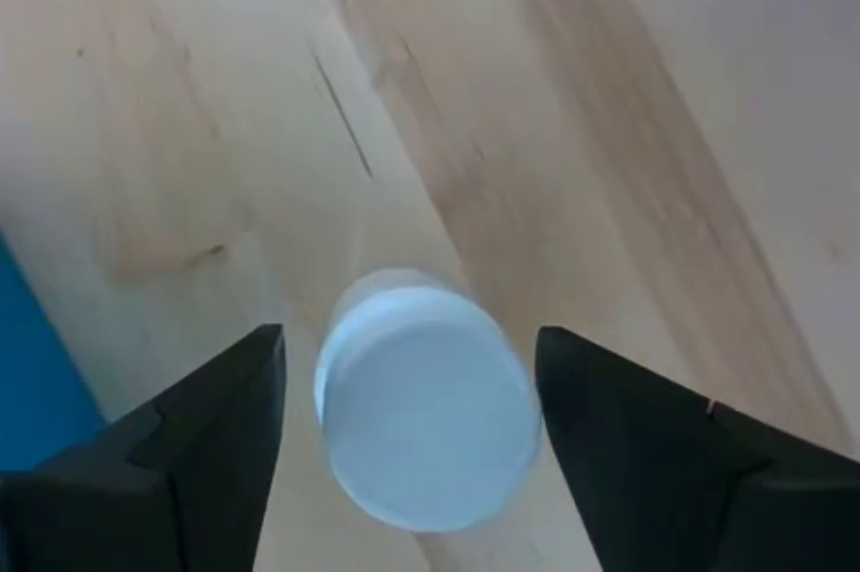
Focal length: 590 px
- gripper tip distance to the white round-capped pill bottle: 1.5 cm
